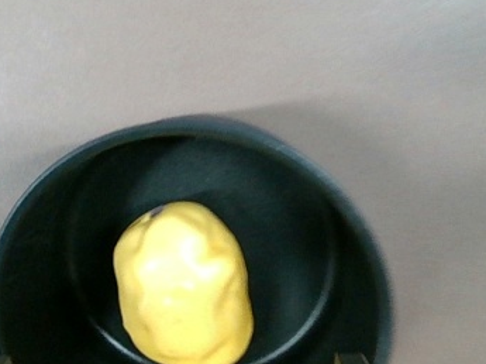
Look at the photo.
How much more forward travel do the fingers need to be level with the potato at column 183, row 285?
8.6 centimeters.
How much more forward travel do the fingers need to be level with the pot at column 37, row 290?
10.9 centimeters.
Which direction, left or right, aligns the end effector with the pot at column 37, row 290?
Left.
